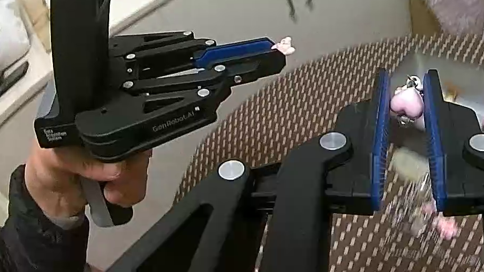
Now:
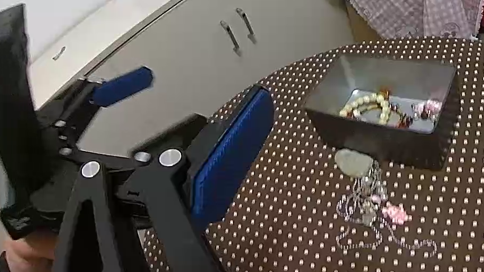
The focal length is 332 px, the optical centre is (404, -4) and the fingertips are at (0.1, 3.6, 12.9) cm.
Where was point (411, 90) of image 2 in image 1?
[479, 99]
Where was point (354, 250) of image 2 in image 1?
[396, 257]
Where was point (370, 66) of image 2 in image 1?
[443, 66]
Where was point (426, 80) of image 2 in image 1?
out of view
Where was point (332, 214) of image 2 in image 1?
[379, 216]
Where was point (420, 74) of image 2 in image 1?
out of view
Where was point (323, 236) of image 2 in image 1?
[367, 237]
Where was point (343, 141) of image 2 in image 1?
[403, 139]
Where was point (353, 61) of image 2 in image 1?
[426, 57]
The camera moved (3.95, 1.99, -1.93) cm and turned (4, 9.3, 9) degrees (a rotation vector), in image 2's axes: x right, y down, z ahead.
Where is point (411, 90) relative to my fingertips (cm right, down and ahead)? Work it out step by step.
Match in image 1: (479, 99)
Lens distortion: too large to triangulate
Depth by eye ≈ 37.9 cm
Right of the camera ≈ 0.9 cm
Down from the camera ≈ 11.0 cm
Offset = (right, down, depth) − fingertips = (0.9, 11.0, 37.9) − (0.1, 3.6, 12.9) = (0.8, 7.4, 25.0) cm
Between the fingers? no
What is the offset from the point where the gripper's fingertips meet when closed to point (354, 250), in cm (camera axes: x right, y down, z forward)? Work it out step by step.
Match in image 1: (396, 257)
Lens distortion: too large to triangulate
Depth by eye ≈ 22.8 cm
Right of the camera ≈ -4.5 cm
Down from the camera ≈ 22.6 cm
Offset = (right, down, depth) − fingertips = (-4.5, 22.6, 22.8) − (0.1, 3.6, 12.9) = (-4.6, 19.0, 9.9) cm
Between the fingers? no
